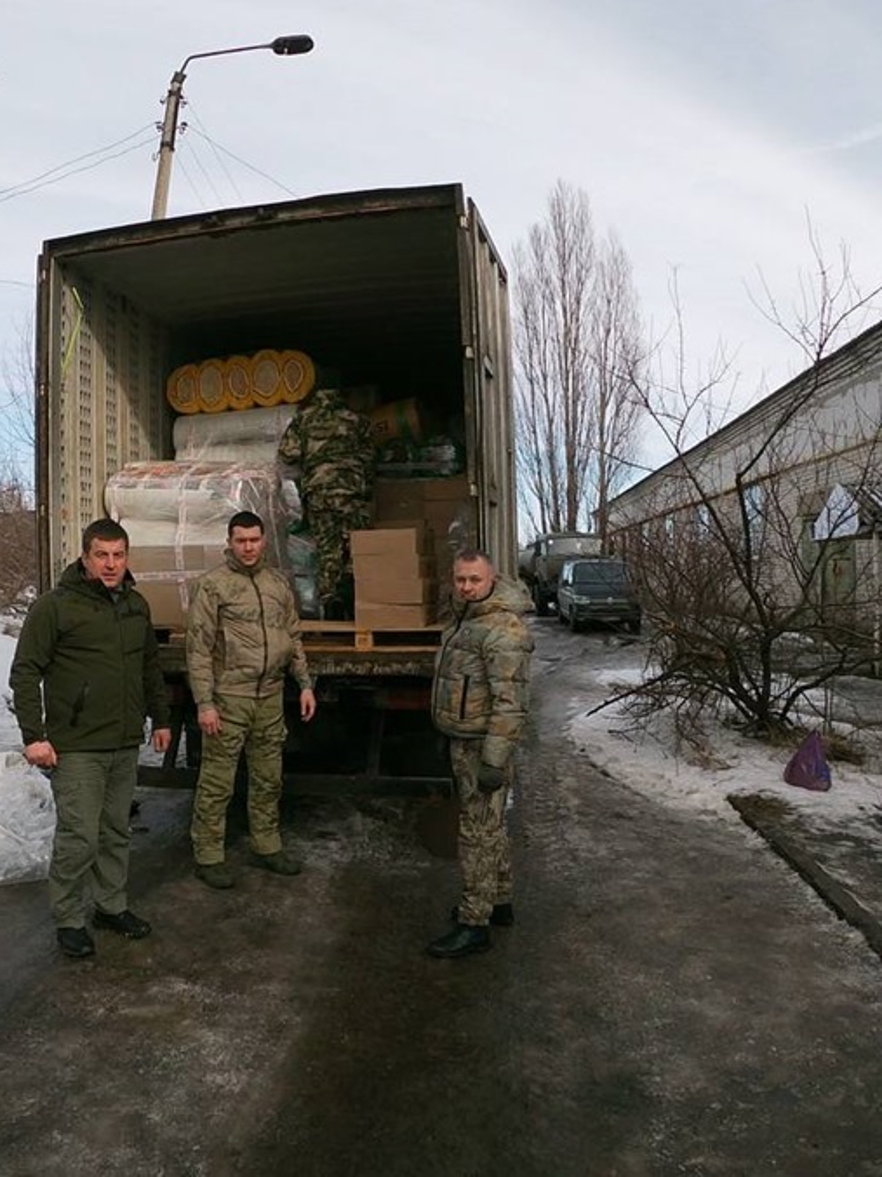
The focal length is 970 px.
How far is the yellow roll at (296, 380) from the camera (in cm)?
690.8
